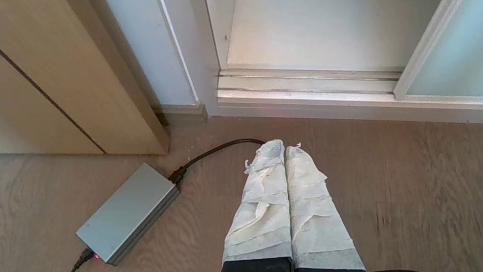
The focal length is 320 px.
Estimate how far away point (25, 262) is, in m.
0.711
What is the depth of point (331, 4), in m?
0.905
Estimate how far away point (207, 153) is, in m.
0.805
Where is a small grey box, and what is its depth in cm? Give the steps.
Pixel: (119, 223)
Edge pixels: (93, 251), (164, 177)
Apparent span = sqrt((164 - 93)**2 + (251 - 177)**2) = 103 px
Physical span ~ 20.6 cm
Depth = focal length * physical span / apparent span = 320 * 20.6 / 103 = 64.0 cm
